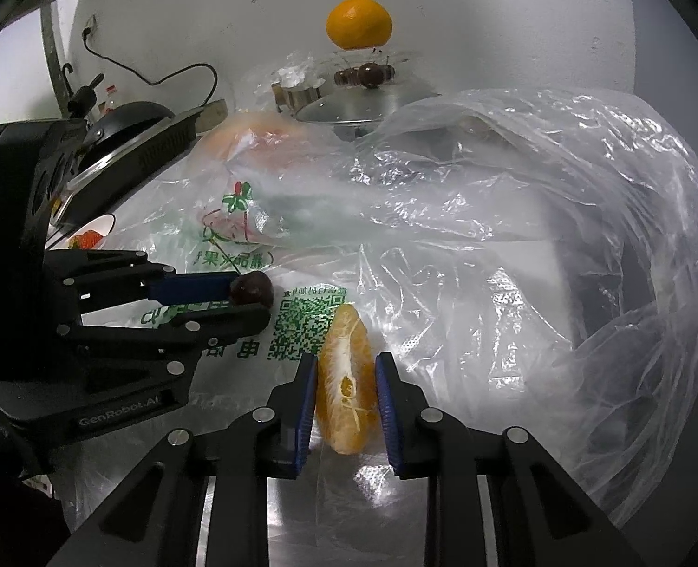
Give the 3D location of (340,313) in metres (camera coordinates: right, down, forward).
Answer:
(-0.004, 0.013, 0.121)

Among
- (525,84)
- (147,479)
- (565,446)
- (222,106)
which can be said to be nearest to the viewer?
(147,479)

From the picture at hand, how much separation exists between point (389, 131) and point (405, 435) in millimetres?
220

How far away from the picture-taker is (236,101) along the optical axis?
0.551 m

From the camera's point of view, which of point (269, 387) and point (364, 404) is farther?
point (269, 387)

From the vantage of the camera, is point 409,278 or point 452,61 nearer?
point 409,278

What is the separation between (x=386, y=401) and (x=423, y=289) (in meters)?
0.062

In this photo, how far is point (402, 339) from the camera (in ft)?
0.422

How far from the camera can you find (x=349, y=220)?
151mm

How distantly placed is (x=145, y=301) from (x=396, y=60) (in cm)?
40.7

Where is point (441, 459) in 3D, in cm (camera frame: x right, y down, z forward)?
(2.3, 4.3, 5.8)

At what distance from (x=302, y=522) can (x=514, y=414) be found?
106 millimetres

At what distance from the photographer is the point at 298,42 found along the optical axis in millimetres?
412

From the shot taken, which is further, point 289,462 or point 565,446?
point 565,446

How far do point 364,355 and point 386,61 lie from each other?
390mm

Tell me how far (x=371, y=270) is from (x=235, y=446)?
0.110 m

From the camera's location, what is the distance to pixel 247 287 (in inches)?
6.18

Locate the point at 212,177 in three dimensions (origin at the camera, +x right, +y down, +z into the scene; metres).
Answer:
(-0.096, -0.075, 0.174)

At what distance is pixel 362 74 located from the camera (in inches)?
8.86

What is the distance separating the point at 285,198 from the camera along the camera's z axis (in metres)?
0.156

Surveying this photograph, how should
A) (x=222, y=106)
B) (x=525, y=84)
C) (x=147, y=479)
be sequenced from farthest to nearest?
1. (x=222, y=106)
2. (x=525, y=84)
3. (x=147, y=479)

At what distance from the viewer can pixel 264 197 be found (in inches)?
6.40

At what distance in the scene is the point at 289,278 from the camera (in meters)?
0.186
